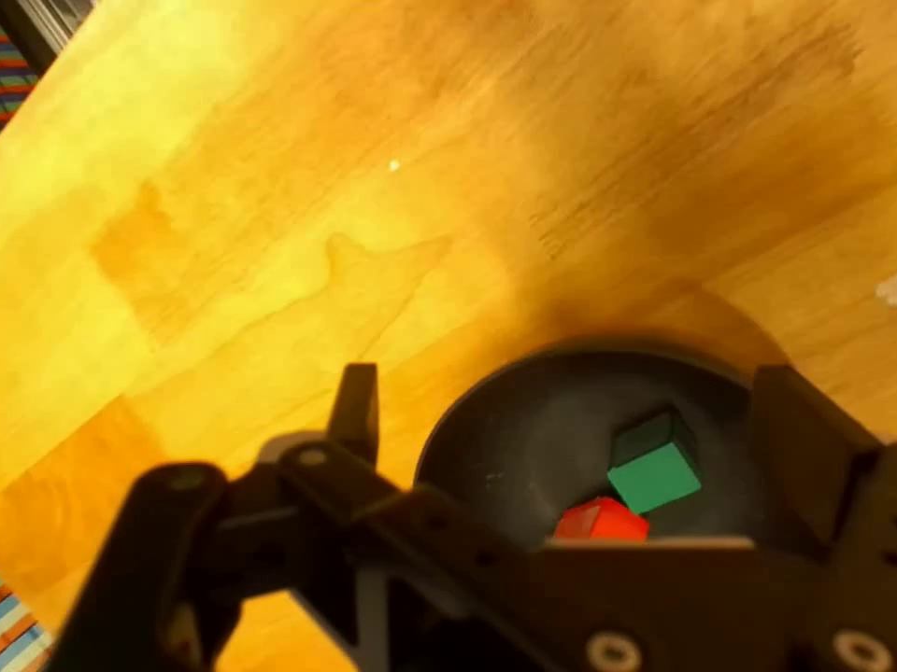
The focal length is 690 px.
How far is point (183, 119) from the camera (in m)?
0.34
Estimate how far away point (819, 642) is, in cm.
7.0
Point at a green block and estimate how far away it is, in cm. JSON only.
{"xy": [653, 477], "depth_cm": 28.5}
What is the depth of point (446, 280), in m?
0.32
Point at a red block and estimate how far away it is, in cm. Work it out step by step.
Position in the image: (605, 520)
Edge pixels: (561, 518), (644, 518)
Size in the image = 644 − 561 = 83 px
Physical size ≈ 4.0 cm
Depth = focal length × physical size ÷ size in the image = 690 × 4.0 ÷ 83 = 33.3 cm
